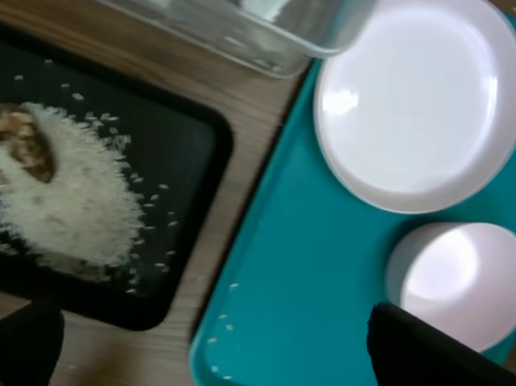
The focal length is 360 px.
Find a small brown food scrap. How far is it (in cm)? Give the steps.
Position in the image: (14, 130)
Edge pixels: (9, 153), (37, 128)
Size in pixels = sqrt((37 - 9)^2 + (153 - 128)^2) = 38 px
True size: about 2.8 cm
Distance = focal length * true size / size in pixels = 360 * 2.8 / 38 = 26.5 cm
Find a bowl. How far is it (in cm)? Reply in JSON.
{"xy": [460, 269], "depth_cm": 34.3}
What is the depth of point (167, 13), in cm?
27.4
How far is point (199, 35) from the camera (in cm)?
28.0
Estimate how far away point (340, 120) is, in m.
0.30
